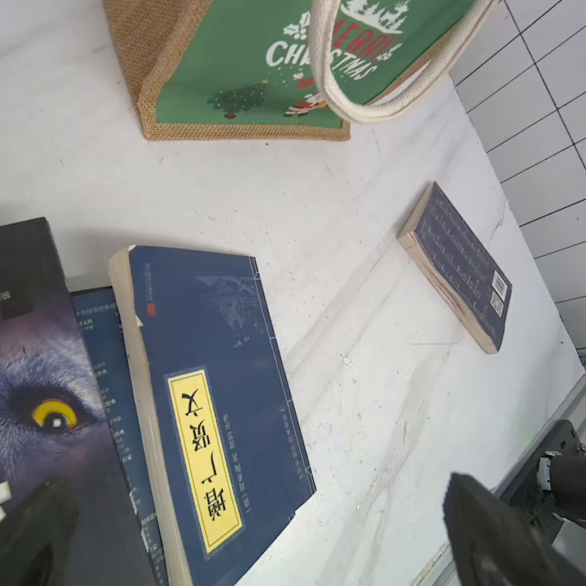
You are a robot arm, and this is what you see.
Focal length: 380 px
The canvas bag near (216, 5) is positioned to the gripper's left.
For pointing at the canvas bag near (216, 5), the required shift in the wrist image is up.
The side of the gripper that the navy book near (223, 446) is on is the left.
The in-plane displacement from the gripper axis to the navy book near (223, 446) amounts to 1.8 cm to the left and 11.1 cm down.
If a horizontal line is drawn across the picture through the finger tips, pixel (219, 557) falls below it.
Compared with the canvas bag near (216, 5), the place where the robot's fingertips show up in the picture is lower.
